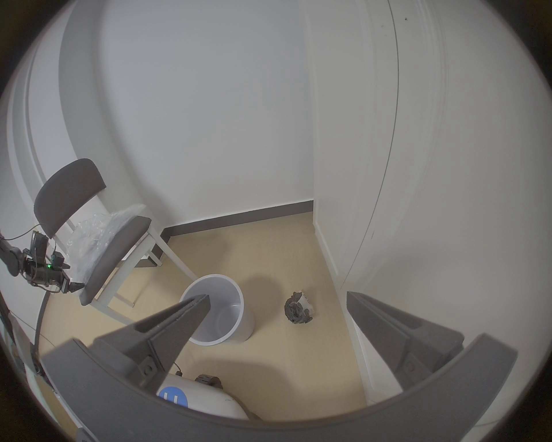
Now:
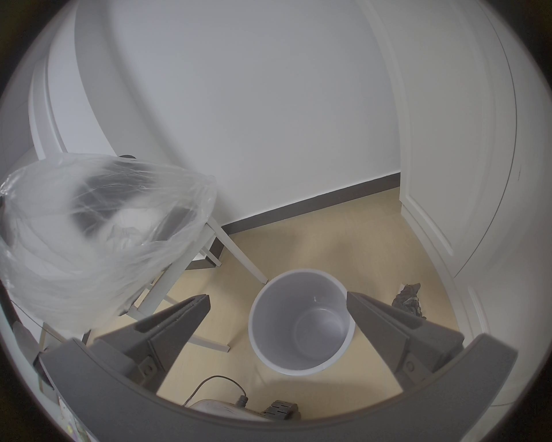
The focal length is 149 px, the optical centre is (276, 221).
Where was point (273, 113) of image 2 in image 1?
[217, 139]
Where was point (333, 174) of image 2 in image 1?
[263, 195]
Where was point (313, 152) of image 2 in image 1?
[247, 176]
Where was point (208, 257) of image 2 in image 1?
[150, 257]
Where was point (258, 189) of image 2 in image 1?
[198, 200]
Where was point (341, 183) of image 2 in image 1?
[270, 202]
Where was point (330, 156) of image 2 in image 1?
[261, 181]
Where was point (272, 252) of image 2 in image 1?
[206, 256]
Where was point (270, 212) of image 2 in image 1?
[208, 220]
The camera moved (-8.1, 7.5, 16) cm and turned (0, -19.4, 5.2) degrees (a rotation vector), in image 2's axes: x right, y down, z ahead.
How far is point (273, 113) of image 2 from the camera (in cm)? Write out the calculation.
Same point in image 1: (217, 139)
Lens distortion: too large to triangulate
Depth by eye: about 55.6 cm
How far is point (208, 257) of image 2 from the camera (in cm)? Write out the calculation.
Same point in image 1: (150, 257)
Lens distortion: too large to triangulate
Depth by eye: about 83.1 cm
